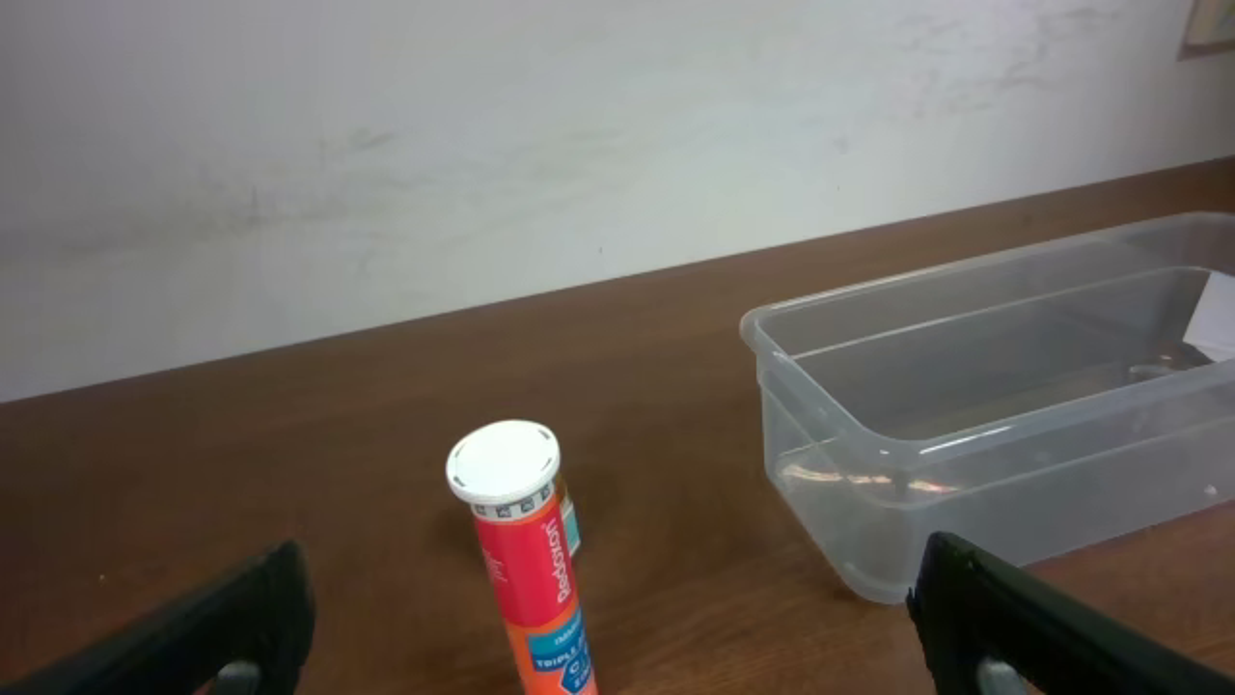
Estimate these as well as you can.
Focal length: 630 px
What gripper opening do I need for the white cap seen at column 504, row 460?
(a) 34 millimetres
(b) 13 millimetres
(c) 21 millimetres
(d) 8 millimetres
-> a
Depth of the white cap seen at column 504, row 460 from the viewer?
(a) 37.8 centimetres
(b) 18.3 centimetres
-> b
